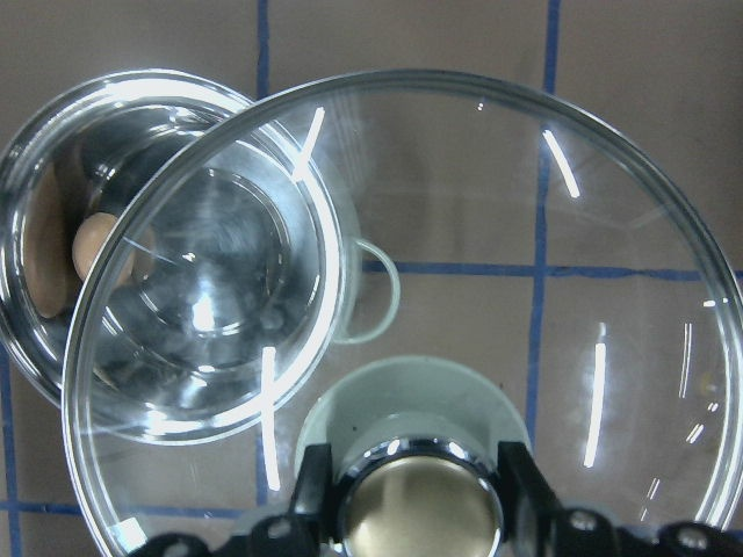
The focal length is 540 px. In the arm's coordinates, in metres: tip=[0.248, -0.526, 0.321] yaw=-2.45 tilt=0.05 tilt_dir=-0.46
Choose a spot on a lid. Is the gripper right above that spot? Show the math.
Lid: at (563, 273)
Spot straight below the gripper: (413, 472)
Gap right in the image ≈ 0.147 m
Gap up in the image ≈ 0.039 m
Image right, in the arm's axes = (cos(yaw), sin(yaw)) = (cos(-2.45), sin(-2.45)) = (-0.770, -0.638)
Image up, in the arm's axes = (-sin(yaw), cos(yaw)) = (0.638, -0.770)
Move = gap right × image right + gap up × image up = 0.147 × (-0.770, -0.638) + 0.039 × (0.638, -0.770) = (-0.088, -0.124) m
Target = tip + move = (0.248, -0.526) + (-0.088, -0.124) = (0.160, -0.650) m
Distance to move = √((-0.088)² + (-0.124)²) = 0.152 m
Lined up (within 0.02 m)? 0.152 ≥ 0.02, so no
